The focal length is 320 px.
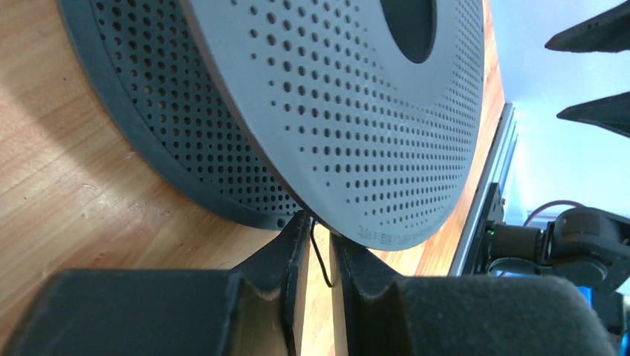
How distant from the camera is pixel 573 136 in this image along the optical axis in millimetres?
593

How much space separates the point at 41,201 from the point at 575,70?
2.269ft

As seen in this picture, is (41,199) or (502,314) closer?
(502,314)

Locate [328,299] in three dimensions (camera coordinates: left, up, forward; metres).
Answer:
(-0.004, -0.070, 0.190)

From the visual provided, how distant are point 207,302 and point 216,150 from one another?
101mm

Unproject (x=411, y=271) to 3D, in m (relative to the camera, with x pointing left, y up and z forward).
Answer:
(-0.078, -0.078, 0.276)

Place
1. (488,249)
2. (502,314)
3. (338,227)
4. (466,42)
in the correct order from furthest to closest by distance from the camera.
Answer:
(488,249) > (466,42) > (338,227) > (502,314)

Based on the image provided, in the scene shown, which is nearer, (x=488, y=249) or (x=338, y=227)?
(x=338, y=227)

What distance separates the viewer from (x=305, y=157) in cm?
8.4

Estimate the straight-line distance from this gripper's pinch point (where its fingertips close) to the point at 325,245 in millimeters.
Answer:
42

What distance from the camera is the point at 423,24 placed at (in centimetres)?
13.3

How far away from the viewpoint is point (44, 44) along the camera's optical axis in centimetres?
9.1

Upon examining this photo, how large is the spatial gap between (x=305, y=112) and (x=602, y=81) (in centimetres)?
65.2

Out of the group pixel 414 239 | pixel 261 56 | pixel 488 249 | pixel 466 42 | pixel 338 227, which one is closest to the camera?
pixel 261 56

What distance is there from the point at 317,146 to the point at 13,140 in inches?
3.26

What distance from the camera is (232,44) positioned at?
0.067 metres

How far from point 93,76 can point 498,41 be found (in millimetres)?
626

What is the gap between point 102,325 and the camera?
3.1 cm

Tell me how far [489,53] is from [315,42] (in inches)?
18.83

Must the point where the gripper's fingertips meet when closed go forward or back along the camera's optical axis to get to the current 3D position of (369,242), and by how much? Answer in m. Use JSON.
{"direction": "back", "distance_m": 0.042}

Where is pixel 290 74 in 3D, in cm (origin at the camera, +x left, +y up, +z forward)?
(0.7, 2.6, 7.9)

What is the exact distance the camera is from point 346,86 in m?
0.096

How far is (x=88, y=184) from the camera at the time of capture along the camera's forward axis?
0.099 meters

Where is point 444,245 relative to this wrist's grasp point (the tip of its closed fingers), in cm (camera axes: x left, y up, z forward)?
(-13.1, -4.9, 18.7)

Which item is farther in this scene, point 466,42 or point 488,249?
point 488,249

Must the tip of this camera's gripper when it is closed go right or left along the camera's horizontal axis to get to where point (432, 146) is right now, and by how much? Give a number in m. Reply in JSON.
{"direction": "right", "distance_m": 0.050}

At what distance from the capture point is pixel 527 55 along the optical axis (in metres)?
0.546
